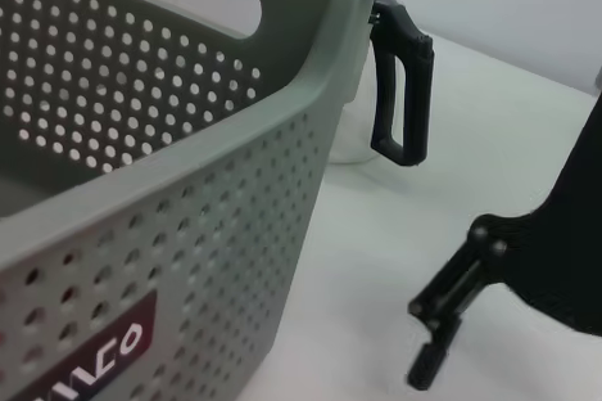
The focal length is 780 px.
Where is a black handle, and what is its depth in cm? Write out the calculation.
Location: (397, 37)
Opposite edges: (402, 5), (402, 165)
Apparent size = 165 - 5 = 160 px
Physical size ≈ 10.8 cm
Depth = focal length · physical size / apparent size = 780 · 10.8 / 160 = 52.6 cm
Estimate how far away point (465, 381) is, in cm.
38.7
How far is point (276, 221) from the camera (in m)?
0.281
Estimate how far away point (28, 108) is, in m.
0.400
